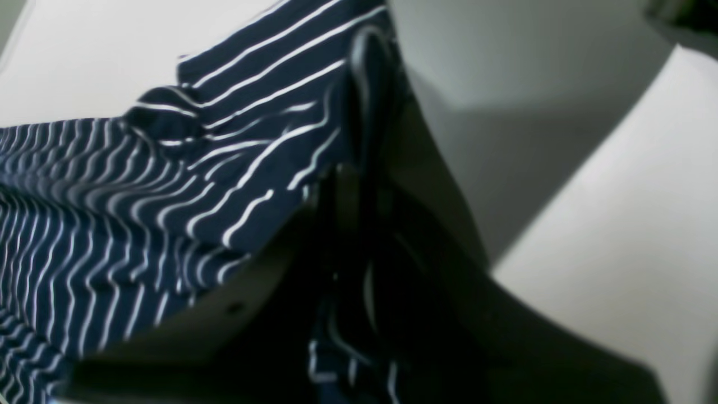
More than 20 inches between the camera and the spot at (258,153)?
no
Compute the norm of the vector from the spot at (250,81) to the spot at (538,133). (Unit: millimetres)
195 millimetres
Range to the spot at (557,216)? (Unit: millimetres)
159 millimetres
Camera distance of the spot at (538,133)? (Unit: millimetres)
170 millimetres
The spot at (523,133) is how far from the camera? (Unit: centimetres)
17.3 centimetres
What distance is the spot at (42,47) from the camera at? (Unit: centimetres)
38.9 centimetres
